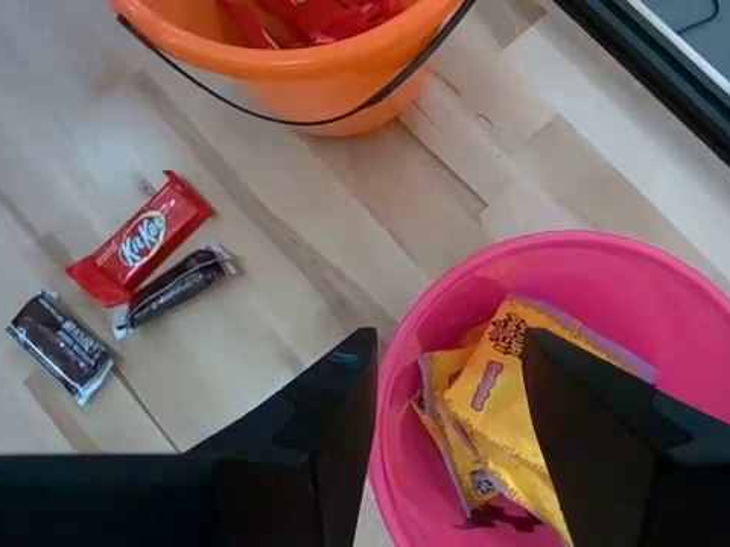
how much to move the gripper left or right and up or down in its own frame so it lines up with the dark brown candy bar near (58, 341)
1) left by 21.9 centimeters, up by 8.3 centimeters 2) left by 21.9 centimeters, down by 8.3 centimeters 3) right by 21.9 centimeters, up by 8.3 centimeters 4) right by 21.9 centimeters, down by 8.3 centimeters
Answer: 2
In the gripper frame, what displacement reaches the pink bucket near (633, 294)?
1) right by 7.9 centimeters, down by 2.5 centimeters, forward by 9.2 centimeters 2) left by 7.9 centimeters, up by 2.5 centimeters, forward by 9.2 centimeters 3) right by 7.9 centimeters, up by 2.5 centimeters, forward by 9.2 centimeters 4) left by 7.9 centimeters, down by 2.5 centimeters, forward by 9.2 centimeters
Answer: 1
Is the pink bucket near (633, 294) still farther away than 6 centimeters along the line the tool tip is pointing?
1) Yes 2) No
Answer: 1
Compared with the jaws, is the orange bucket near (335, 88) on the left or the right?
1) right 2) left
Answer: 2
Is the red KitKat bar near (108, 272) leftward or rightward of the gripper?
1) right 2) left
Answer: 2
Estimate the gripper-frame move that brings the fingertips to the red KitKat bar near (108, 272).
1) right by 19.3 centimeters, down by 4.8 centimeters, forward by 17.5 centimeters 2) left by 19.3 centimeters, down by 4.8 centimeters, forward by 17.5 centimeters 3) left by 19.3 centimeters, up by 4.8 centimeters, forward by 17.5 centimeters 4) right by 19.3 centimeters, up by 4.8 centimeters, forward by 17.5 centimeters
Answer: 2
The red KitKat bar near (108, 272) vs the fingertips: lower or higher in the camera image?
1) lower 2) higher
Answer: 2
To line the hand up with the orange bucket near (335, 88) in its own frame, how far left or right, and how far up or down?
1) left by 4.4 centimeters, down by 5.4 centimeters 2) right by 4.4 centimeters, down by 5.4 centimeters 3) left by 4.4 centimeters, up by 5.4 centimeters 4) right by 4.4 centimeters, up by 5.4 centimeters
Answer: 3
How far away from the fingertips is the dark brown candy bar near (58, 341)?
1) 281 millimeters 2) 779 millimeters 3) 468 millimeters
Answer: 1
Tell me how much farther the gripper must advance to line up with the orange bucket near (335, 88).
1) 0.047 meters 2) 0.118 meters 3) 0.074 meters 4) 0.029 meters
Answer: 2
